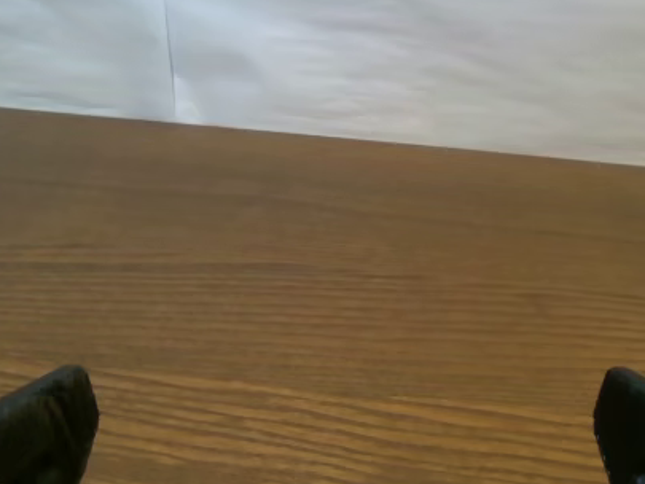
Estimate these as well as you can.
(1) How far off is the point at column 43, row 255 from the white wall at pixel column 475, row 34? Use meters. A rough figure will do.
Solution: Around 0.46 meters, point to point.
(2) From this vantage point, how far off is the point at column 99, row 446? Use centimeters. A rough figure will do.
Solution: 28 centimeters or so.
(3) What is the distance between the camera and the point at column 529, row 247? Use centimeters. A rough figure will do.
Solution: 45 centimeters or so.
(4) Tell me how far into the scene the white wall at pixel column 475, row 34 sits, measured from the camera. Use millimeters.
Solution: Looks like 539 millimeters.
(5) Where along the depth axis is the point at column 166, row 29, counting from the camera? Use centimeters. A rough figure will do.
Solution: 58 centimeters, roughly.
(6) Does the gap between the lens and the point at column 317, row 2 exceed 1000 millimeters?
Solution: No.
